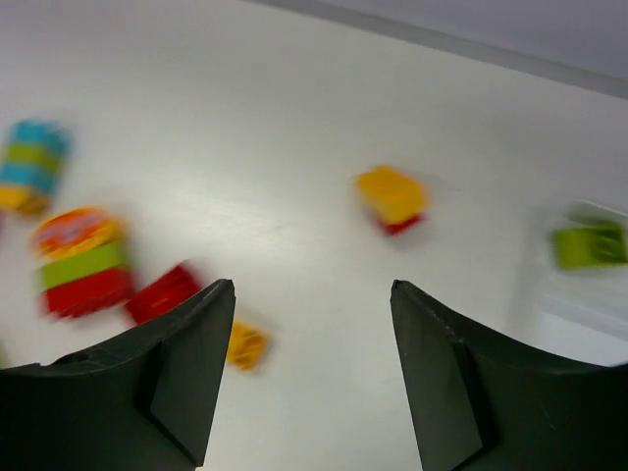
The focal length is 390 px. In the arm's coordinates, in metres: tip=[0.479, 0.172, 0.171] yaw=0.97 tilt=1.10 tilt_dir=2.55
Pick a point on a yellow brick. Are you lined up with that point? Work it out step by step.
Yellow brick: pixel (391, 193)
Where the gripper would land if it went straight down: (318, 311)
Offset right in the image ≈ 0.054 m
Offset up in the image ≈ 0.080 m
Image right, in the arm's axes = (cos(yaw), sin(yaw)) = (cos(0.97), sin(0.97)) = (0.565, 0.825)
Image up, in the arm's axes = (-sin(yaw), cos(yaw)) = (-0.825, 0.565)
Move = offset right · image right + offset up · image up = 0.054 · (0.565, 0.825) + 0.080 · (-0.825, 0.565) = (-0.035, 0.090) m
Target = tip + move = (0.479, 0.172) + (-0.035, 0.090) = (0.444, 0.262) m
Length of the move = √((-0.035)² + 0.090²) = 0.097 m
Lined up (within 0.02 m)? 0.097 ≥ 0.02, so no
